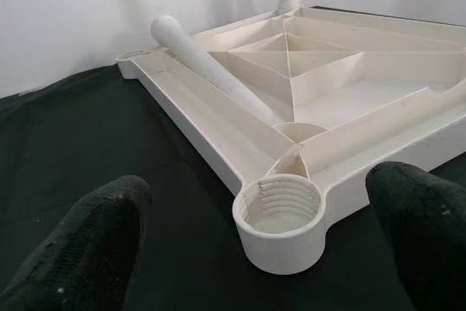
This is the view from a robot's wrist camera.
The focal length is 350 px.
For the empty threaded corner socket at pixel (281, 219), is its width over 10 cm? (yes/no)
No
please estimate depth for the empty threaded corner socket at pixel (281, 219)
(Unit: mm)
211 mm
